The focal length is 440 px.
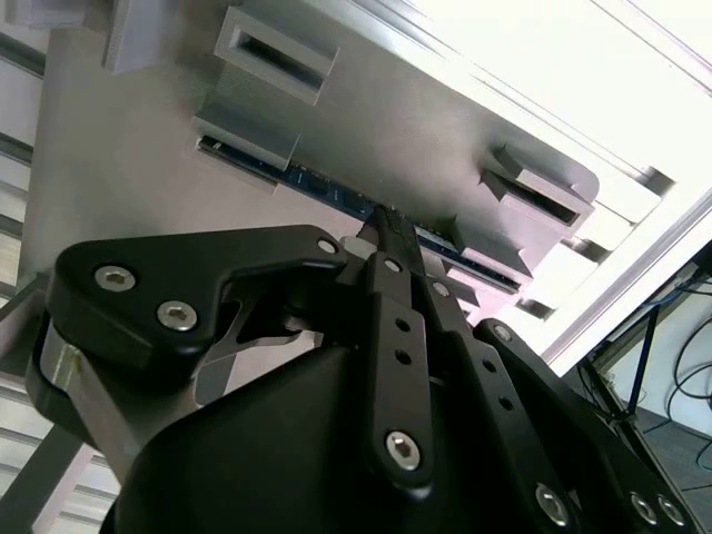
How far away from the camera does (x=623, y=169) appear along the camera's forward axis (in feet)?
0.61

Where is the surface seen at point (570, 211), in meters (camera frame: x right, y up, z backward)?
(0.082, 0.020, -0.167)

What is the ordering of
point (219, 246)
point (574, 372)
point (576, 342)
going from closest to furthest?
1. point (219, 246)
2. point (576, 342)
3. point (574, 372)

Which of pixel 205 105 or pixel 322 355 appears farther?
pixel 205 105

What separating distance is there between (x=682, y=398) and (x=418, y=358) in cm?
157.3

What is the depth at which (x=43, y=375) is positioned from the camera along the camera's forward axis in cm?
8.2

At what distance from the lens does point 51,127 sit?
17.3 cm

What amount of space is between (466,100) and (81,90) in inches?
5.74

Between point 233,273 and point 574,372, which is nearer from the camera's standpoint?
point 233,273

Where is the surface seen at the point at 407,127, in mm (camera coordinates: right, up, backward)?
(21, 53, -171)

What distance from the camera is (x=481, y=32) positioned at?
15.8 centimetres

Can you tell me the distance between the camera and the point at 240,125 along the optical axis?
160mm

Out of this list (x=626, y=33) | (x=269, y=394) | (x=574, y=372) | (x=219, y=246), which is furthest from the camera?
(x=574, y=372)

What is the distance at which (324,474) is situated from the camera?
64 mm

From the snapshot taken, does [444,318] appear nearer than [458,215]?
Yes

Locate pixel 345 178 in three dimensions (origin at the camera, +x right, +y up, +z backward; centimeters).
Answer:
(-0.4, 3.5, -18.2)

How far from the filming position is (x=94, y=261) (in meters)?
0.08

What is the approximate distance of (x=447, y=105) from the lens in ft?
0.55

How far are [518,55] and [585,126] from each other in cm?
4.1

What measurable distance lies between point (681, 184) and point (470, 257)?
0.10 metres

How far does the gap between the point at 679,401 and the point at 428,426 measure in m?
1.58

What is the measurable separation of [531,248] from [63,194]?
207 mm

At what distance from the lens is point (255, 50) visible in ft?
0.45
